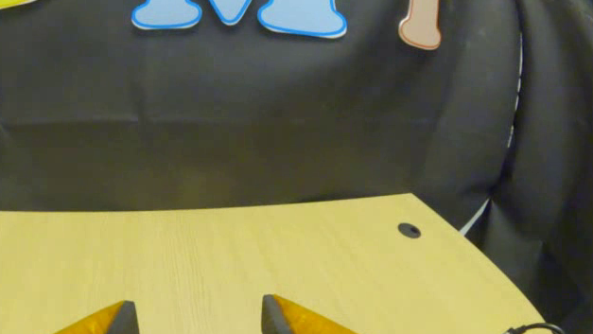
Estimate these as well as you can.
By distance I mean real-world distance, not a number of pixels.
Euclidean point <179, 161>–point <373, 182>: 52 cm
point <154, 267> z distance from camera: 42 cm
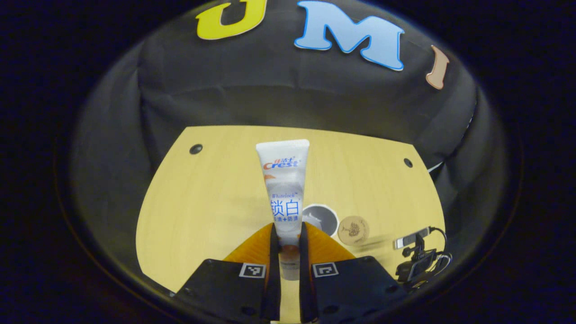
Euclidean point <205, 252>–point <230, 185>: 25 cm
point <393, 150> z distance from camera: 59 cm
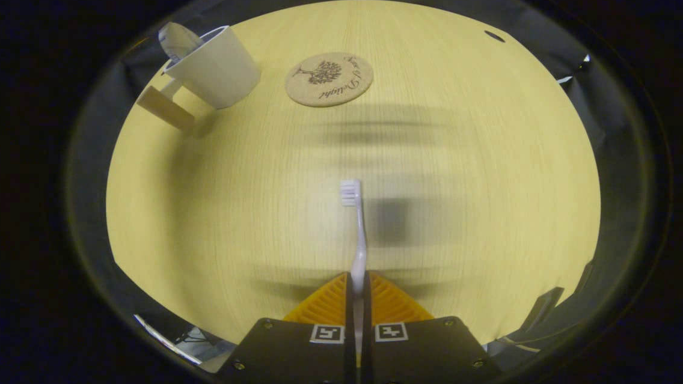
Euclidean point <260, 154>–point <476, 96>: 23 cm
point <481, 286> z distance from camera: 12 cm
